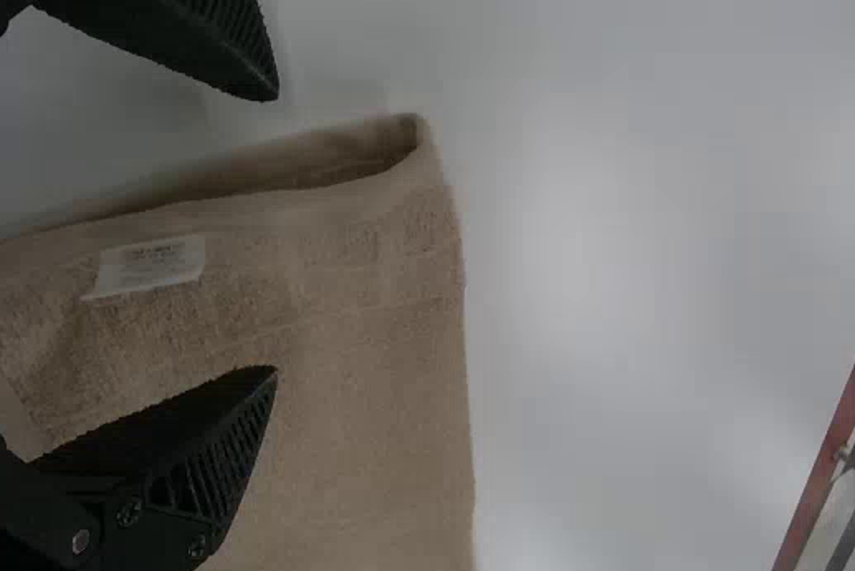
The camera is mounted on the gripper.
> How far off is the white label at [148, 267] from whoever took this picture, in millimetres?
180mm.
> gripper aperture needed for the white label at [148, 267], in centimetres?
1.3cm.
